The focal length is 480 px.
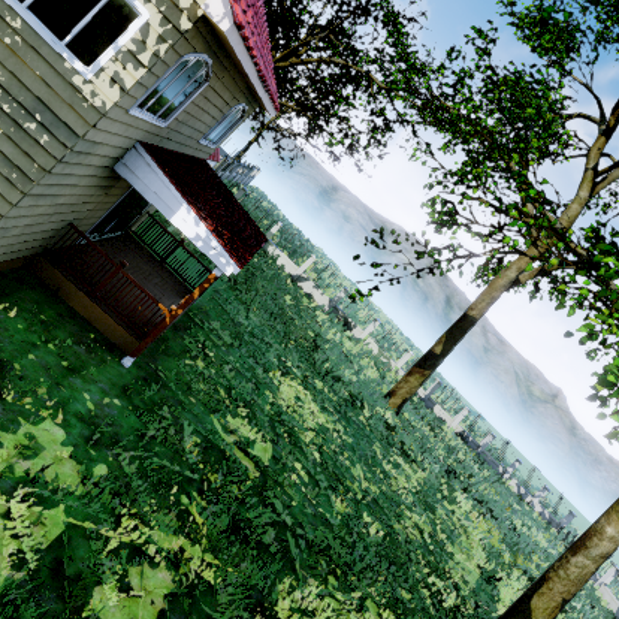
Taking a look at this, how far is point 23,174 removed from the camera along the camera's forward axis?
7.71m

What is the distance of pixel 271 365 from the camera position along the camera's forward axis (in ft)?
57.2

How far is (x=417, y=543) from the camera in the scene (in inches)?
614

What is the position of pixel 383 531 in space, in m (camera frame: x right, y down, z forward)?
(2.19, 6.20, 14.35)

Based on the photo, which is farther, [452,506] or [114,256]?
[452,506]

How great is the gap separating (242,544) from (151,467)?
2066 mm

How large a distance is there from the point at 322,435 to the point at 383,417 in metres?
7.69

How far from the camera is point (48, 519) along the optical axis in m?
6.88

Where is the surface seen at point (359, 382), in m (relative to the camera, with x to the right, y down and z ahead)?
(2.63, 3.50, 24.53)

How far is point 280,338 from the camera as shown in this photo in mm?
20442

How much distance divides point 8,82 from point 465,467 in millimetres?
28931

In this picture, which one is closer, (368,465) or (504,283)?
(368,465)

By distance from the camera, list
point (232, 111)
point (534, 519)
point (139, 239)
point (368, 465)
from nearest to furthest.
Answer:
point (232, 111)
point (139, 239)
point (368, 465)
point (534, 519)

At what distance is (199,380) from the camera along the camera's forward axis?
492 inches

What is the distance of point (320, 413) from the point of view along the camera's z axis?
1772cm

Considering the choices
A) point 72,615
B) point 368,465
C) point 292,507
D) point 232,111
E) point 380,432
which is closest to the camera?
point 72,615

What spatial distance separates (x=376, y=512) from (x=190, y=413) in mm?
6934

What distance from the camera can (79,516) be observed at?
23.8ft

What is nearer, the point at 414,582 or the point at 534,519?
the point at 414,582

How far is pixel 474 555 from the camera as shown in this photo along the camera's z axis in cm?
1887

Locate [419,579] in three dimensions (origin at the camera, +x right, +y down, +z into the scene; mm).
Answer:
(3084, 7248, 13835)

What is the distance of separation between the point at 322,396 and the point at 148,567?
12070 mm

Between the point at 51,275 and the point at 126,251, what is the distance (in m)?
3.54
